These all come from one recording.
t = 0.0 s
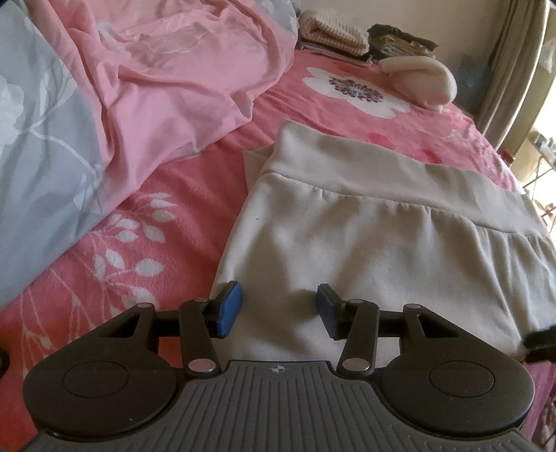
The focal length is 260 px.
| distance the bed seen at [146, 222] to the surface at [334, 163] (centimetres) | 18 |
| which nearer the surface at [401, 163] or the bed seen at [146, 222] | bed seen at [146, 222] |
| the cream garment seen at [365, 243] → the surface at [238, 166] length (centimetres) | 14 |
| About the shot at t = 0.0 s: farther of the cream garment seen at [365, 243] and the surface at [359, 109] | surface at [359, 109] |
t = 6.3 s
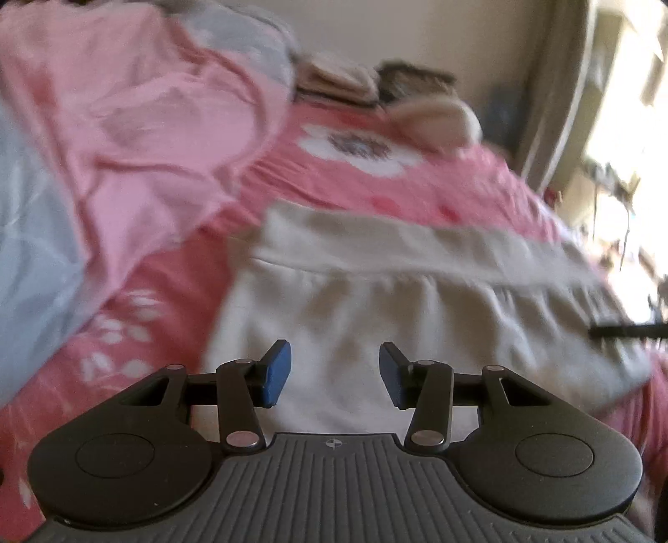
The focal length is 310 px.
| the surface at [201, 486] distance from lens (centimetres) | 5 |
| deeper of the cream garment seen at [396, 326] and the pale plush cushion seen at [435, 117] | pale plush cushion |
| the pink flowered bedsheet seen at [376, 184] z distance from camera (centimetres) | 46 |
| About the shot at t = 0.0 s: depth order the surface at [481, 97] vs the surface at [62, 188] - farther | surface at [481, 97] |
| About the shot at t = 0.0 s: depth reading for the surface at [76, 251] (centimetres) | 16 |
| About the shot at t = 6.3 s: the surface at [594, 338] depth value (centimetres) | 25 |
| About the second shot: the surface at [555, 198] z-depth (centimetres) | 81 |
